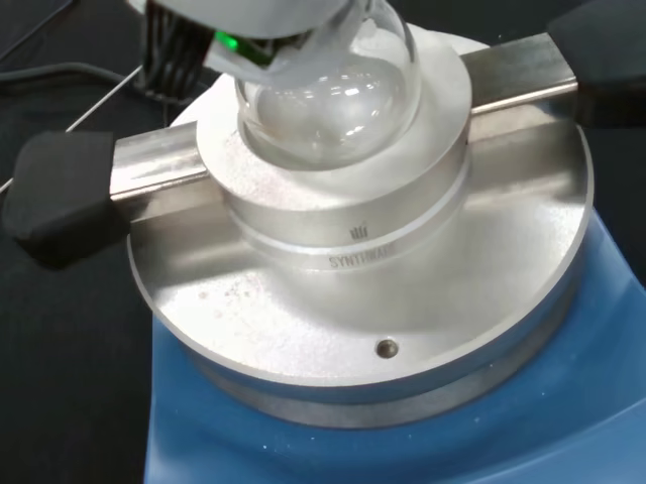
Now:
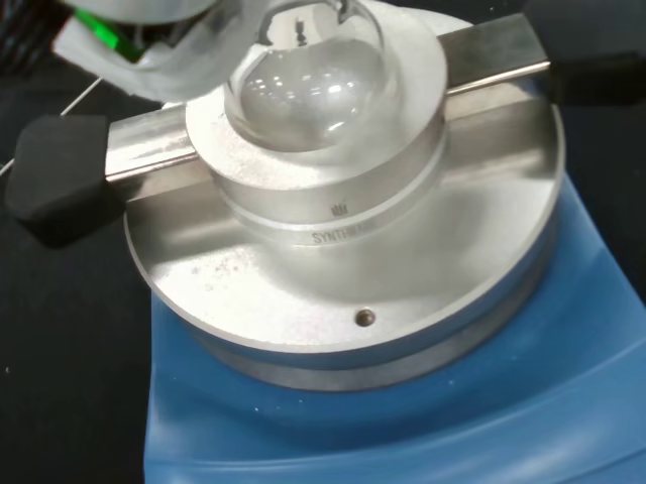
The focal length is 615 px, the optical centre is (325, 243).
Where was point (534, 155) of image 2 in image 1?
[562, 179]
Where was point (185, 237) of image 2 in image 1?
[192, 260]
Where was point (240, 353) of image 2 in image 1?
[250, 385]
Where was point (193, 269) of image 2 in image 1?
[200, 294]
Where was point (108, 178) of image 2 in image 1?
[112, 197]
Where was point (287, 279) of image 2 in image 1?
[301, 306]
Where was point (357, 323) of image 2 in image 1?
[379, 354]
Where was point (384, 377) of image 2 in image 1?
[403, 413]
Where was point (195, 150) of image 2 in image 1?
[206, 169]
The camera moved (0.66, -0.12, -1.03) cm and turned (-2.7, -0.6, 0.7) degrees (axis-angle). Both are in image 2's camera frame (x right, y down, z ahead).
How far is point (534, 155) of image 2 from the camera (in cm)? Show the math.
Match in image 1: (562, 179)
Lens distortion: small
Without the rotation = (562, 179) rotated by (2.7, 0.6, -0.7) degrees = (570, 146)
Shift in x = 570 - 534 = 36 px
Pixels from centre = 570 - 325 = 245 px
Depth = (focal length * move right - pixels from centre * move ahead) / shift = (615 * 0.66 - 245 * (-1.03)) / 36 = (405.9 - (-252.35)) / 36 = 658.25 / 36 = 18.3 cm
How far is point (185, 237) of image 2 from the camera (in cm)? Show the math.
Match in image 1: (192, 260)
Lens distortion: small
Without the rotation = (192, 260) rotated by (2.7, 0.6, -0.7) degrees = (199, 233)
Shift in x = 199 - 185 = 14 px
Pixels from centre = 199 - 325 = -126 px
Depth = (focal length * move right - pixels from centre * move ahead) / shift = (615 * 0.66 - (-126) * (-1.03)) / 14 = (405.9 - 129.78) / 14 = 276.12 / 14 = 19.7 cm
